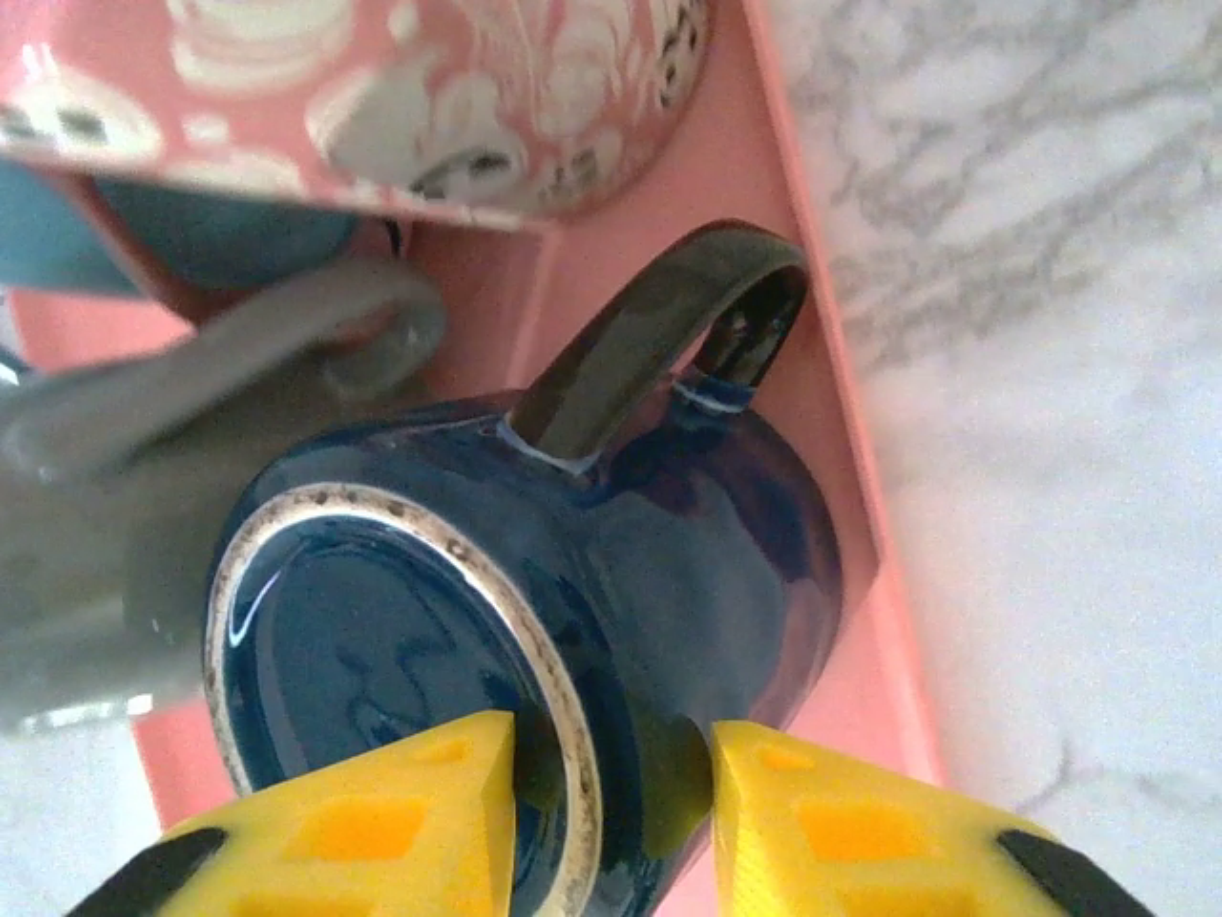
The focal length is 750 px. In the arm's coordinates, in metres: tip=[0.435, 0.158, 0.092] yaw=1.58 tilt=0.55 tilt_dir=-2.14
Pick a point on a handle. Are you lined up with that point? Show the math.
Handle: pixel (736, 277)
Where the gripper would land: (615, 754)
Offset right in the picture ≈ 0.008 m
Offset up in the picture ≈ 0.059 m
Picture right, in the arm's axes = (cos(yaw), sin(yaw)) = (cos(1.58), sin(1.58)) = (-0.009, 1.000)
Picture up, in the arm's axes = (-sin(yaw), cos(yaw)) = (-1.000, -0.009)
Move = offset right · picture right + offset up · picture up = 0.008 · (-0.009, 1.000) + 0.059 · (-1.000, -0.009) = (-0.059, 0.007) m
Goal = tip + move = (0.435, 0.158) + (-0.059, 0.007) = (0.376, 0.165) m
Distance to move = √((-0.059)² + 0.007²) = 0.059 m
Lined up (within 0.02 m)? 0.059 ≥ 0.02, so no
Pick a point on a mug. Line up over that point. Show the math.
Mug: pixel (596, 554)
Where the gripper would land: (615, 754)
Offset right in the picture ≈ -0.002 m
Offset up in the picture ≈ 0.026 m
Picture right, in the arm's axes = (cos(yaw), sin(yaw)) = (cos(1.58), sin(1.58)) = (-0.009, 1.000)
Picture up, in the arm's axes = (-sin(yaw), cos(yaw)) = (-1.000, -0.009)
Move = offset right · picture right + offset up · picture up = -0.002 · (-0.009, 1.000) + 0.026 · (-1.000, -0.009) = (-0.026, -0.002) m
Goal = tip + move = (0.435, 0.158) + (-0.026, -0.002) = (0.409, 0.156) m
Distance to move = √((-0.026)² + (-0.002)²) = 0.026 m
Lined up before moving (within 0.02 m)? 0.026 ≥ 0.02, so no
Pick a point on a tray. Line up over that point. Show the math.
Tray: pixel (524, 287)
Where the gripper would land: (615, 754)
Offset right in the picture ≈ -0.061 m
Offset up in the picture ≈ 0.066 m
Picture right, in the arm's axes = (cos(yaw), sin(yaw)) = (cos(1.58), sin(1.58)) = (-0.009, 1.000)
Picture up, in the arm's axes = (-sin(yaw), cos(yaw)) = (-1.000, -0.009)
Move = offset right · picture right + offset up · picture up = -0.061 · (-0.009, 1.000) + 0.066 · (-1.000, -0.009) = (-0.065, -0.062) m
Goal = tip + move = (0.435, 0.158) + (-0.065, -0.062) = (0.370, 0.096) m
Distance to move = √((-0.065)² + (-0.062)²) = 0.090 m
Lined up before moving (within 0.02 m)? 0.090 ≥ 0.02, so no
